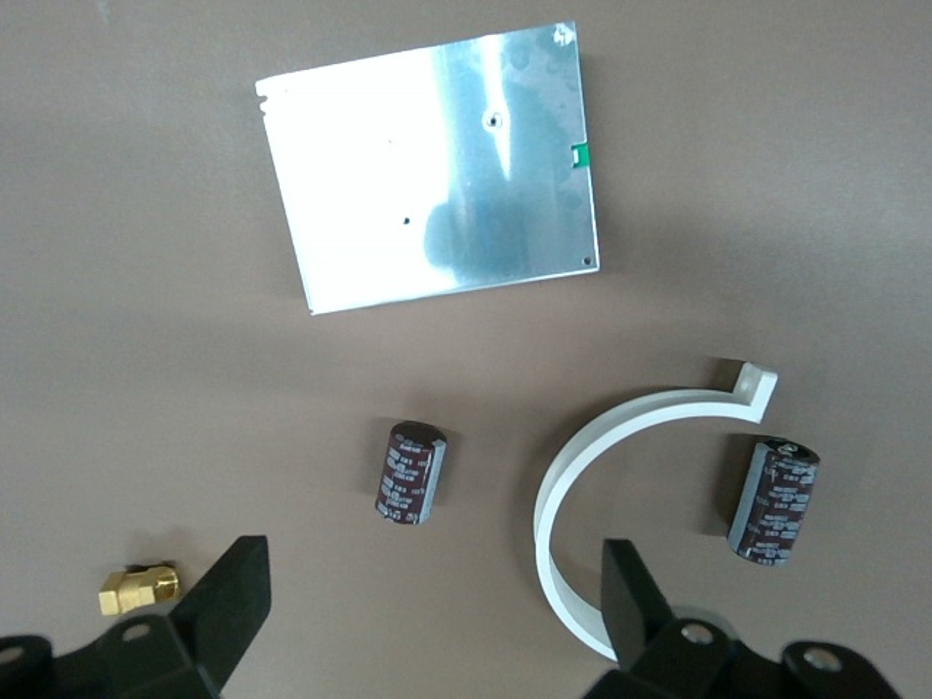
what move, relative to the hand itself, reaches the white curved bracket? right 14.4 cm / up 2.9 cm / forward 11.3 cm
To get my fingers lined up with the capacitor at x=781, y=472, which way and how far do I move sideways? right 16.4 cm
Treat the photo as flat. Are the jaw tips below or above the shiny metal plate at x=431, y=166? below
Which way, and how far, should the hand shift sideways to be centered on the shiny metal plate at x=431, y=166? left 0.6 cm
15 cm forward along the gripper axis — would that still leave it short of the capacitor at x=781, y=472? no
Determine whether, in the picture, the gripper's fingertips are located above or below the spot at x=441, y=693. above
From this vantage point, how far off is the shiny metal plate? approximately 23.4 cm
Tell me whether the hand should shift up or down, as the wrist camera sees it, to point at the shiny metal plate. up
